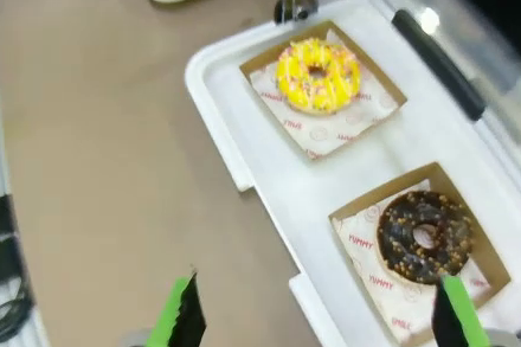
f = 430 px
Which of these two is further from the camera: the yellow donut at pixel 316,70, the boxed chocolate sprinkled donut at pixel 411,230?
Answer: The yellow donut.
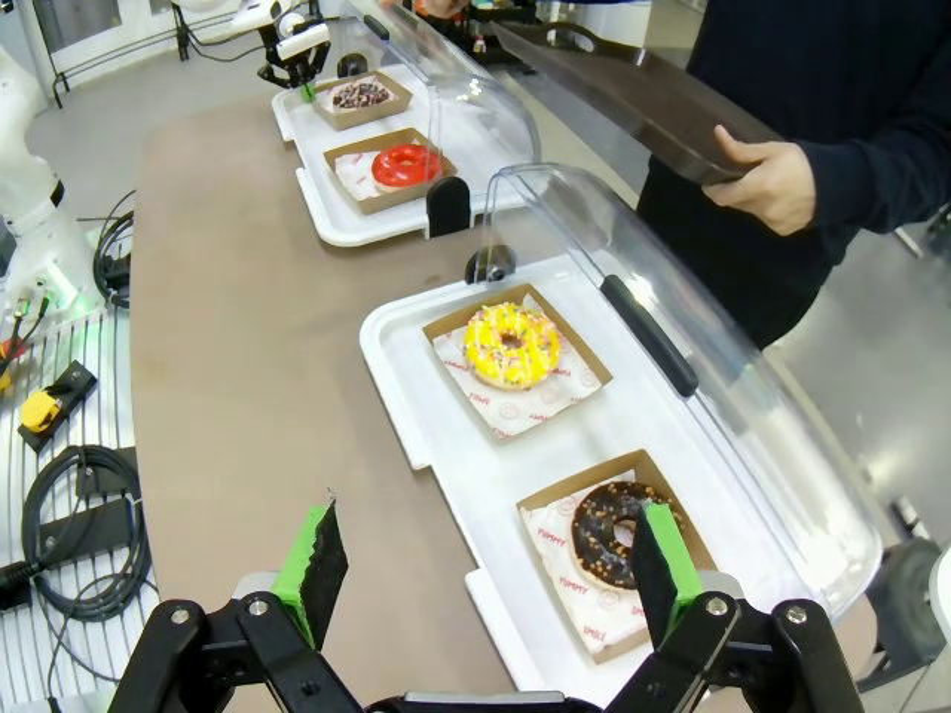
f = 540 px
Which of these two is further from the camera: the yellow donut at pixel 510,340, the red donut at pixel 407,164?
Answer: The red donut.
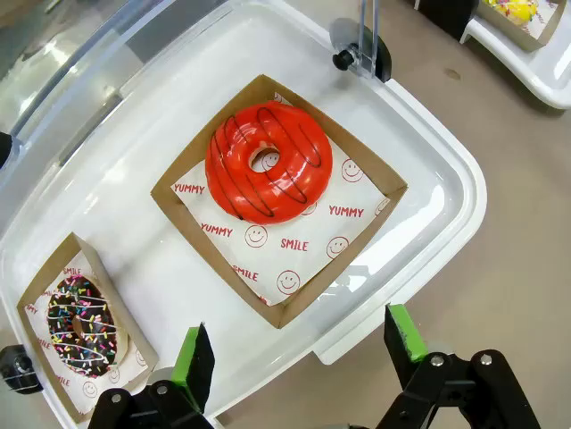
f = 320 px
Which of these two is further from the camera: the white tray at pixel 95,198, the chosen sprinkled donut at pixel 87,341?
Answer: The white tray.
